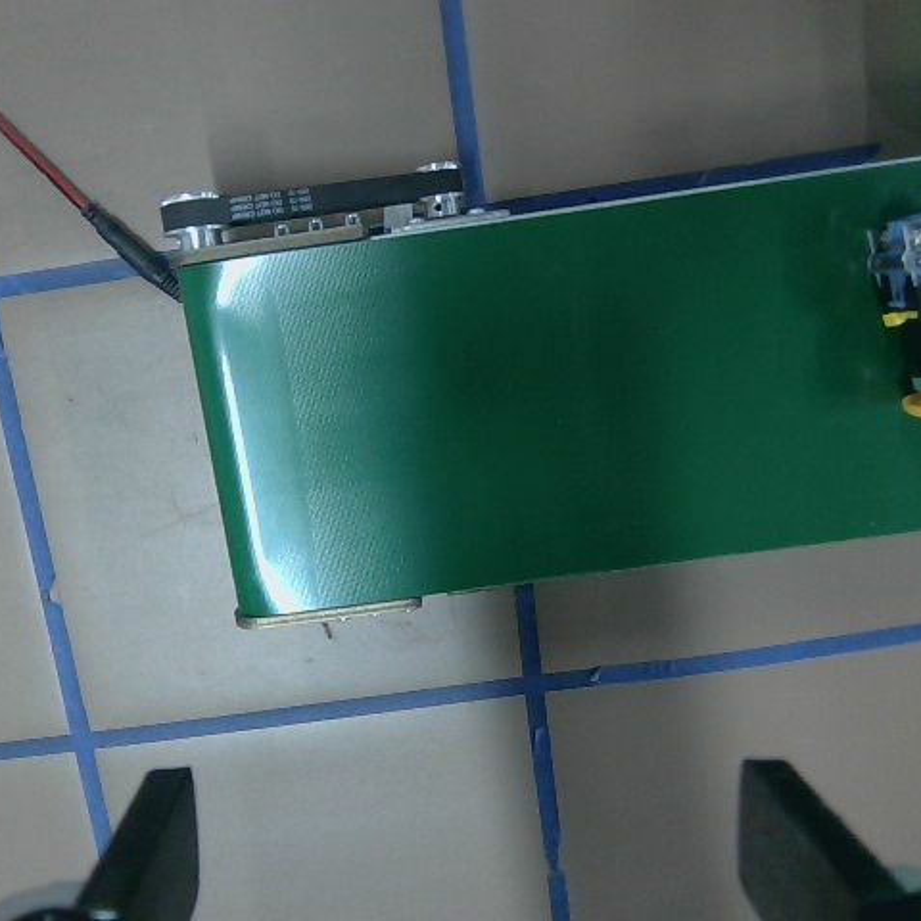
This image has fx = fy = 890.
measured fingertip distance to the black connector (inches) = 12.9
